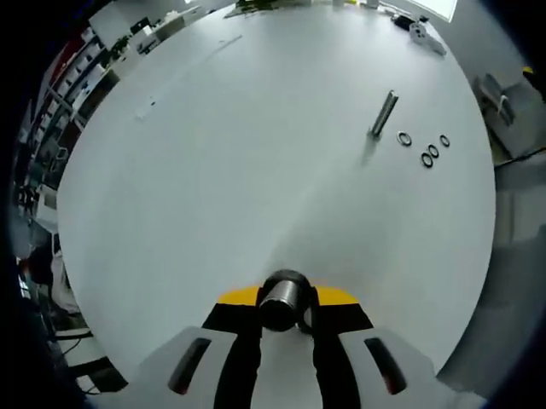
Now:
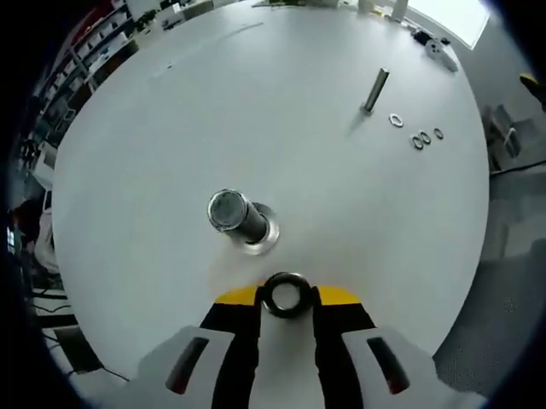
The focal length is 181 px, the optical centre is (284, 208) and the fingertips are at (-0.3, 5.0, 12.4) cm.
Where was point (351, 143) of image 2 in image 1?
[364, 174]
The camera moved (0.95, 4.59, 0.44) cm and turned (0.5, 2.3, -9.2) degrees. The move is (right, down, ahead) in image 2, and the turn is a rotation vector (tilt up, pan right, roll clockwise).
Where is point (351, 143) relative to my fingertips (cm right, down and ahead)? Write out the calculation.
In image 1: (364, 174)
Lens distortion: too large to triangulate
Depth by eye ≈ 15.6 cm
Right of the camera ≈ 6.3 cm
Down from the camera ≈ -6.1 cm
Offset = (right, down, depth) - fingertips = (6.3, -6.1, 15.6) - (-0.3, 5.0, 12.4) = (6.6, -11.1, 3.2) cm
Between the fingers? no
